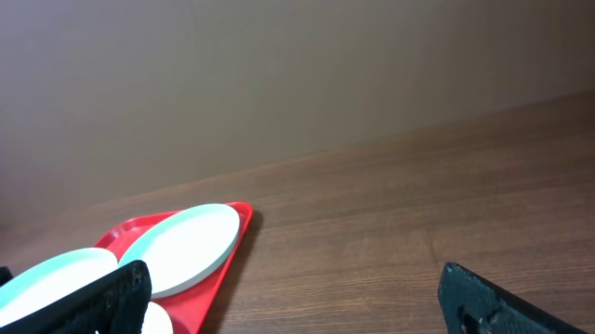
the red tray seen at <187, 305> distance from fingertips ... 12.2 in.
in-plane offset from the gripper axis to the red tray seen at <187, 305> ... Left: 4.9 in, then down: 8.7 in.
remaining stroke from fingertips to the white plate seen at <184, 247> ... 11.4 in.
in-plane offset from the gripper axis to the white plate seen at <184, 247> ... Left: 6.6 in, then down: 9.0 in.
